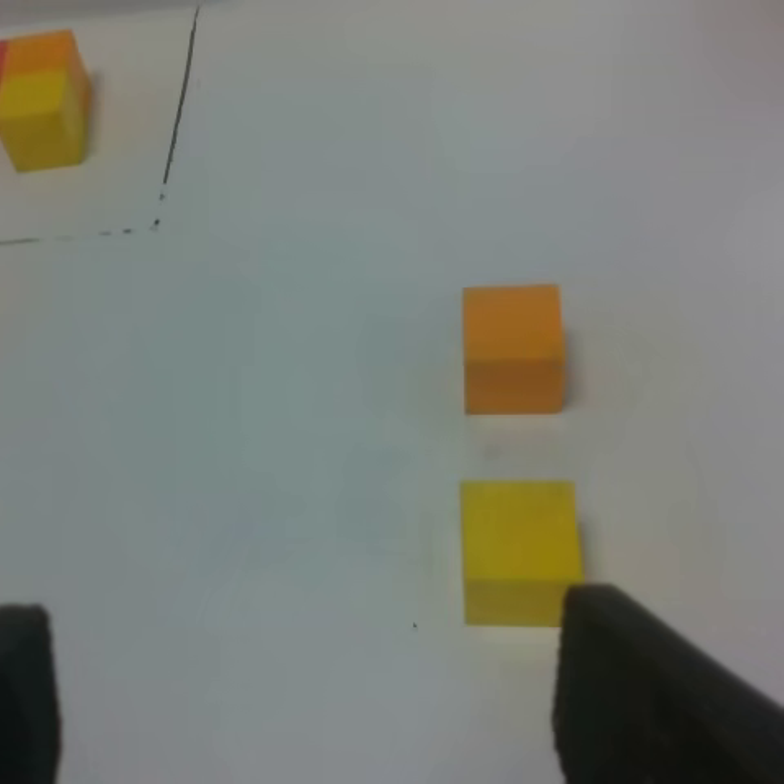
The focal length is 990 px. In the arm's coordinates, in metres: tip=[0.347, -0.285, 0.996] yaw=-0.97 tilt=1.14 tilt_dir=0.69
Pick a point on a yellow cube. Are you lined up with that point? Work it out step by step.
Yellow cube: at (520, 551)
Going straight down, the gripper lands: below the image
Offset right in the image ≈ 0.057 m
Offset up in the image ≈ 0.134 m
Image right, in the arm's axes = (cos(yaw), sin(yaw)) = (cos(-0.97), sin(-0.97)) = (0.565, -0.825)
Image up, in the arm's axes = (-sin(yaw), cos(yaw)) = (0.825, 0.565)
Move = offset right * image right + offset up * image up = 0.057 * (0.565, -0.825) + 0.134 * (0.825, 0.565) = (0.143, 0.029) m
Target = tip + move = (0.347, -0.285) + (0.143, 0.029) = (0.490, -0.256) m
Length of the move = sqrt(0.143^2 + 0.029^2) = 0.146 m
Lined up (within 0.02 m)? 0.146 >= 0.02, so no
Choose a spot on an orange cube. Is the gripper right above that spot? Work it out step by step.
Orange cube: at (513, 347)
Going straight down, the gripper lands: below the image
Offset right in the image ≈ 0.072 m
Offset up in the image ≈ 0.227 m
Image right, in the arm's axes = (cos(yaw), sin(yaw)) = (cos(-0.97), sin(-0.97)) = (0.565, -0.825)
Image up, in the arm's axes = (-sin(yaw), cos(yaw)) = (0.825, 0.565)
Move = offset right * image right + offset up * image up = 0.072 * (0.565, -0.825) + 0.227 * (0.825, 0.565) = (0.228, 0.069) m
Target = tip + move = (0.347, -0.285) + (0.228, 0.069) = (0.575, -0.216) m
Length of the move = sqrt(0.228^2 + 0.069^2) = 0.238 m
Lined up (within 0.02 m)? 0.238 >= 0.02, so no
